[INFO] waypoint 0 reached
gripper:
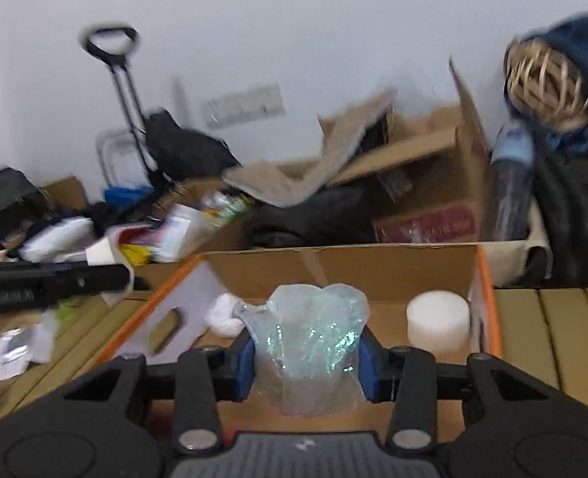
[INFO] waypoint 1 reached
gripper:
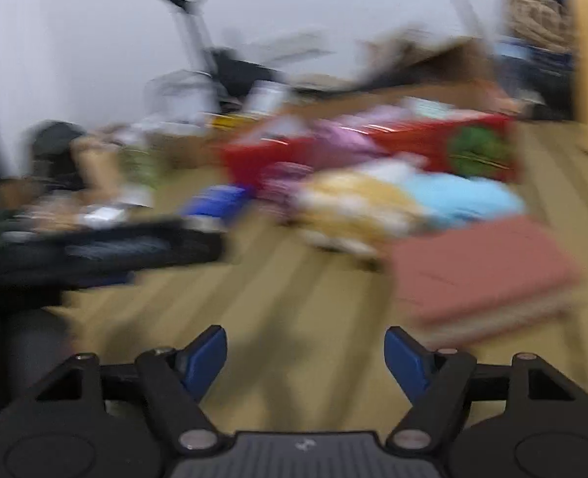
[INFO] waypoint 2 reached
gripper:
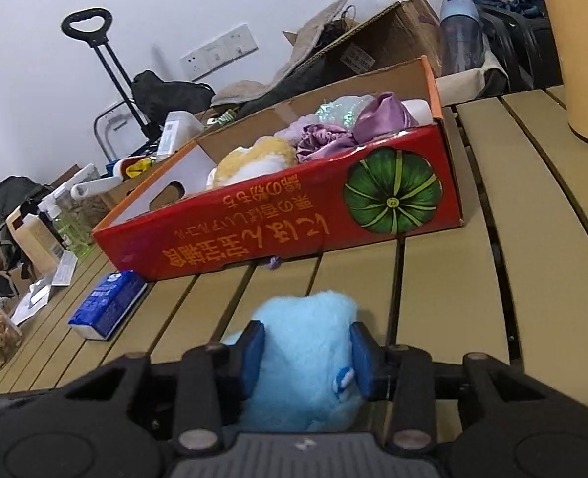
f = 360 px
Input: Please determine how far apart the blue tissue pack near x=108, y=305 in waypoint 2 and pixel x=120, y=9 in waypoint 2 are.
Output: 113.7 cm
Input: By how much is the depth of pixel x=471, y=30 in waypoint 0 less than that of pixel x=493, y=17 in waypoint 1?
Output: 12.0 cm
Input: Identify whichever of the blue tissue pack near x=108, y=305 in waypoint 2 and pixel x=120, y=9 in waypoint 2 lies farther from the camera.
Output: pixel x=120, y=9 in waypoint 2
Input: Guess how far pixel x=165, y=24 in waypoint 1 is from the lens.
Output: 120.3 cm
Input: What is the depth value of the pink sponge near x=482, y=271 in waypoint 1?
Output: 16.8 cm
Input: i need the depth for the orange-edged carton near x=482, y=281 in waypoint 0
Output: 27.6 cm
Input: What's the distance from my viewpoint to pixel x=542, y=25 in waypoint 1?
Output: 62.8 cm
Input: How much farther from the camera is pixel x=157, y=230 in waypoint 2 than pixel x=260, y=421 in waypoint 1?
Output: 12.2 cm
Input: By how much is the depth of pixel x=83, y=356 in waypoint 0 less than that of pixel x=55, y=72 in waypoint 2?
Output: 71.2 cm
